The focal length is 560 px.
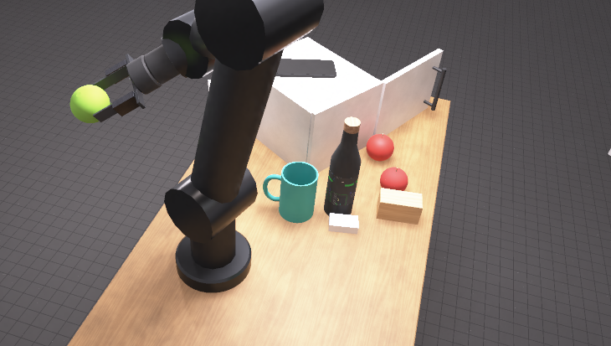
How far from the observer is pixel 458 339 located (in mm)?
1800

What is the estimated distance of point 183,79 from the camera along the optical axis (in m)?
2.788

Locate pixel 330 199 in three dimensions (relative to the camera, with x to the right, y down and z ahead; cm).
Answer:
(5.1, 5.5, 116.0)

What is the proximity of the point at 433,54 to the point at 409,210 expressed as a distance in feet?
1.433

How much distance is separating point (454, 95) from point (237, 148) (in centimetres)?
226.4

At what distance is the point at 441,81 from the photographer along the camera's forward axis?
1.410 m

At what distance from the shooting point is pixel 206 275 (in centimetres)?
100.4

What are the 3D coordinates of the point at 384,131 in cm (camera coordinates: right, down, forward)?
(19.5, -10.1, 139.6)

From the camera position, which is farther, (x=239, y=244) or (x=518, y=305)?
(x=518, y=305)

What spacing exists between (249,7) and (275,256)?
0.596 m

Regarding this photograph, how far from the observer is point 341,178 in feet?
3.644

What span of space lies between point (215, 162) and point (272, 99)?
44.7 cm

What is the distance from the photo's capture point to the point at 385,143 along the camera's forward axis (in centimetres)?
130.0

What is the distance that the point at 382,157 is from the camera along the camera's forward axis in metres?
1.307

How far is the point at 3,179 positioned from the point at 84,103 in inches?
55.94

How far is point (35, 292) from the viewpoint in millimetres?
1790

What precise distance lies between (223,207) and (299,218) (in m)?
0.284

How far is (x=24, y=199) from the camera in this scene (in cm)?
208.8

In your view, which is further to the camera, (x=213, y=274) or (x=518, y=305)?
(x=518, y=305)

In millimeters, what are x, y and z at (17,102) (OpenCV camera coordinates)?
(-1314, -321, 2534)
